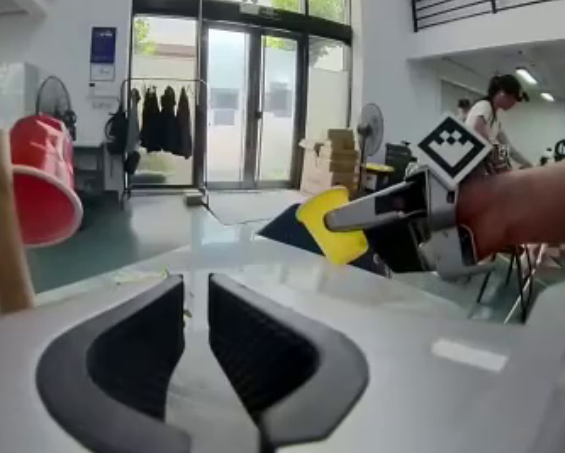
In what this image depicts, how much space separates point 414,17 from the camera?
388.6cm

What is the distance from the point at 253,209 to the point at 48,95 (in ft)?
8.755

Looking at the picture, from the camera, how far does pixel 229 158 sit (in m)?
3.527

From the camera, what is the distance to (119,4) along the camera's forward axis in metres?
1.767

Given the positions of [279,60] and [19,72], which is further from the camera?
[279,60]

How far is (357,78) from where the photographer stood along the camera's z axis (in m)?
3.873

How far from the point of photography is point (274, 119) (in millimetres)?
3628

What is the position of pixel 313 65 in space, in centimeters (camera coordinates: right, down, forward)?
(61.7, -243.3, 357.9)

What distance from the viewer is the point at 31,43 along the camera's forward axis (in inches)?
55.40

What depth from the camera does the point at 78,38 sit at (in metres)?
1.693

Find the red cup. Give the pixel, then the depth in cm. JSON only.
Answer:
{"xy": [50, 201], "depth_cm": 10.8}

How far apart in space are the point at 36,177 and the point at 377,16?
5.210 meters

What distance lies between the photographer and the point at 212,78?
2.958 metres

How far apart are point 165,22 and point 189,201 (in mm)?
2401

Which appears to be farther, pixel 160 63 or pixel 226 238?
pixel 160 63

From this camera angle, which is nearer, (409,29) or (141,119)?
(141,119)

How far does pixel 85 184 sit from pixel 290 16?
371.9cm

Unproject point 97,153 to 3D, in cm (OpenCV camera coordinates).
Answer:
(-202.7, -73.1, 225.9)
